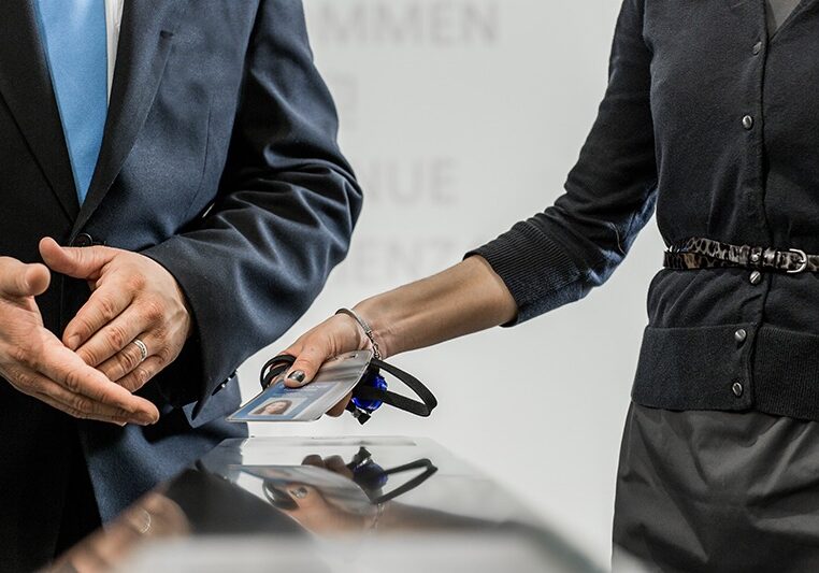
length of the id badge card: 0.4 feet.
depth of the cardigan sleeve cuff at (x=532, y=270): 5.3 feet.
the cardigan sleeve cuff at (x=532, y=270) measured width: 0.3 feet.
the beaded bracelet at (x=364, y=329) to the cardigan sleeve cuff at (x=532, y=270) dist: 0.6 feet.
